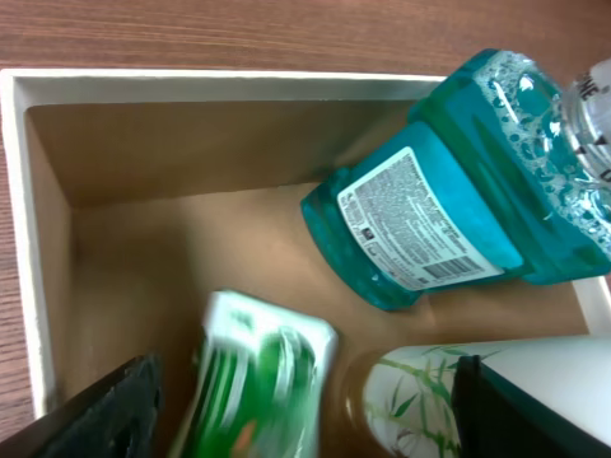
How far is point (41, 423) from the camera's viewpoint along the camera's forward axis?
0.064m

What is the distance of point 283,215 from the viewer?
225 mm

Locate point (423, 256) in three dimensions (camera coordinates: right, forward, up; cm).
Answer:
(4.7, 16.4, -1.1)

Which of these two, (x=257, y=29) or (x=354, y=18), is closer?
(x=257, y=29)

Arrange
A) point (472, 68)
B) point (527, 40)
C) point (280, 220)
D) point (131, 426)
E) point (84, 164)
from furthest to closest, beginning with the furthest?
point (527, 40) → point (280, 220) → point (84, 164) → point (472, 68) → point (131, 426)

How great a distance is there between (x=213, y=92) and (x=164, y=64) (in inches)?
4.76

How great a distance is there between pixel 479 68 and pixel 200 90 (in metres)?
0.083

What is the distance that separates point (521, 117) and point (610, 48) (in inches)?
15.88

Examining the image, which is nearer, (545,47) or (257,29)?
(257,29)

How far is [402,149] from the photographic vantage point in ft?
0.488

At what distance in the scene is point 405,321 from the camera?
9.29 inches

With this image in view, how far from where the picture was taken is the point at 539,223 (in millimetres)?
122

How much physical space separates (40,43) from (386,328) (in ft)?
0.757

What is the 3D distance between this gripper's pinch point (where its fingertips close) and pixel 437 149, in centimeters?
8.5

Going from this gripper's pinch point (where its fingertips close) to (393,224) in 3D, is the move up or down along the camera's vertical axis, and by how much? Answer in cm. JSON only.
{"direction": "up", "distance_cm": 3.6}

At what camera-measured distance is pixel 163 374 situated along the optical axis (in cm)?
18.3

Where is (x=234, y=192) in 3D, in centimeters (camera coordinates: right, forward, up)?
(-3.7, 21.6, 1.9)

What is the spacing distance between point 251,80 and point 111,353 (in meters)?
0.131

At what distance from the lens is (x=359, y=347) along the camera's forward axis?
221 millimetres

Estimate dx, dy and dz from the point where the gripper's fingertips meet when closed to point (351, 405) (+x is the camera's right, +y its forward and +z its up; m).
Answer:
(0.023, 0.106, -0.052)

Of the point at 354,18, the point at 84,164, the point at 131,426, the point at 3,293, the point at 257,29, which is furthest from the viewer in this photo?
the point at 354,18

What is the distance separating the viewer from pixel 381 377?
7.12 inches

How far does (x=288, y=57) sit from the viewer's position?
25.6 centimetres

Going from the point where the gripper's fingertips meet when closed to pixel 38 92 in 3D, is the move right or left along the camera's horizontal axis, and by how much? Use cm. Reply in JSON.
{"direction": "left", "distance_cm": 6.7}

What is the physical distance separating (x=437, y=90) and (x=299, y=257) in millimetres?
118

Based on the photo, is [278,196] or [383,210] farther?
[278,196]

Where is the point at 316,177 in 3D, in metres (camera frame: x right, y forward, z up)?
(0.006, 0.228, 0.028)
